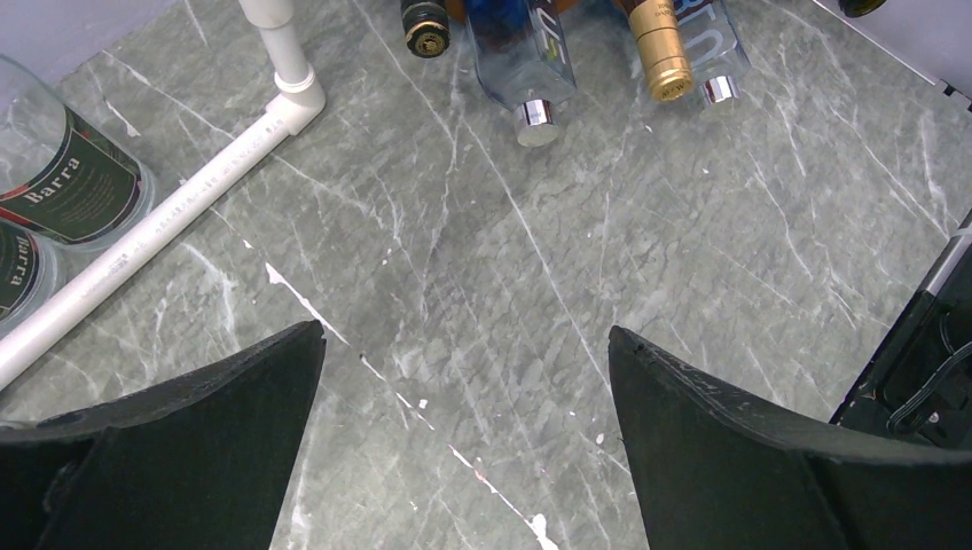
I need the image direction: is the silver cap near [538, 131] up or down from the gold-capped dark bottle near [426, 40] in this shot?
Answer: Down.
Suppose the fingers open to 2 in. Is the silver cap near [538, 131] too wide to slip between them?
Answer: Nope.
